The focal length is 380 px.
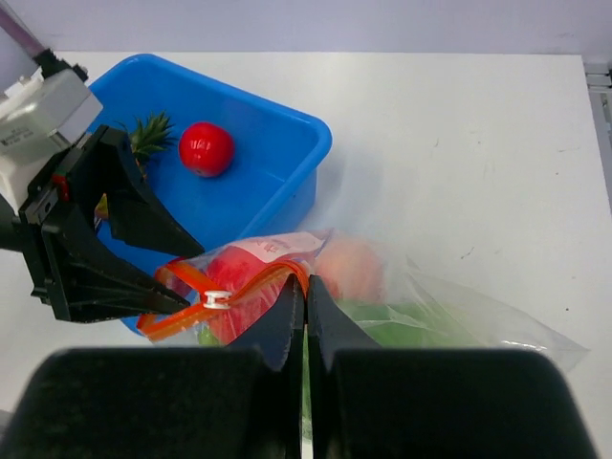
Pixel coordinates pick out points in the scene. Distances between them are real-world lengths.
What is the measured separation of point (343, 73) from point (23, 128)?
591 mm

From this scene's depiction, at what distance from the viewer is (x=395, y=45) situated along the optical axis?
2.202 ft

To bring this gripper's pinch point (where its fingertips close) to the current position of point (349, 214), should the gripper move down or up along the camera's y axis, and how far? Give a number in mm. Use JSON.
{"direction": "up", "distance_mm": 46}

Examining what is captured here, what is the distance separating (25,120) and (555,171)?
0.58 metres

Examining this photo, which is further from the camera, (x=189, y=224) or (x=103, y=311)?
(x=189, y=224)

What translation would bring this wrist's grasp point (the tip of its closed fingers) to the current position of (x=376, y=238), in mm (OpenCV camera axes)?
(91, -13, 353)

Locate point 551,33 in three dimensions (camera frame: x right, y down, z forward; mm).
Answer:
(389, -321, 596)

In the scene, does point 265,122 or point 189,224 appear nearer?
point 265,122

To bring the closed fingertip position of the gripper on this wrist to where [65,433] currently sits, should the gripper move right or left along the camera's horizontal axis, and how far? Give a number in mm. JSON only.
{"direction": "left", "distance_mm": 18}

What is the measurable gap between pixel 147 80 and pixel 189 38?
0.754ft

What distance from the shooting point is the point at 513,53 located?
635 millimetres

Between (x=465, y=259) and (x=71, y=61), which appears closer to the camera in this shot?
(x=465, y=259)

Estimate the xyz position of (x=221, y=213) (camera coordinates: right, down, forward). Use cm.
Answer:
(-13.2, -3.0, 55.8)

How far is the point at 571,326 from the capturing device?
1.353 feet

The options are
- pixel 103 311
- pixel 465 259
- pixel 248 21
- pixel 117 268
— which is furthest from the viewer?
pixel 248 21

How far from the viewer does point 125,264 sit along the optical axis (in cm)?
24.5

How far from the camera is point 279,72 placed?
2.312 ft

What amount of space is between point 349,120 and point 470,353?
618mm

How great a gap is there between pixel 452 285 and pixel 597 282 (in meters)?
0.16

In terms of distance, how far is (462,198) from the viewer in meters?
0.51

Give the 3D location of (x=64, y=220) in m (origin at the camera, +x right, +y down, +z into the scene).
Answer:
(-0.138, -0.007, 0.208)

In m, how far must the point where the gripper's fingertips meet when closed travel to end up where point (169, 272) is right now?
0.16

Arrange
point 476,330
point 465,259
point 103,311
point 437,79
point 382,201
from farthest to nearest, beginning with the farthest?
point 437,79 → point 382,201 → point 465,259 → point 476,330 → point 103,311

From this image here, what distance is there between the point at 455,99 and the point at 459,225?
0.24m

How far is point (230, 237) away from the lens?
0.53 m

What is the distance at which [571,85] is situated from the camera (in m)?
0.59

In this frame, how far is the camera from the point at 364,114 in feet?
2.03
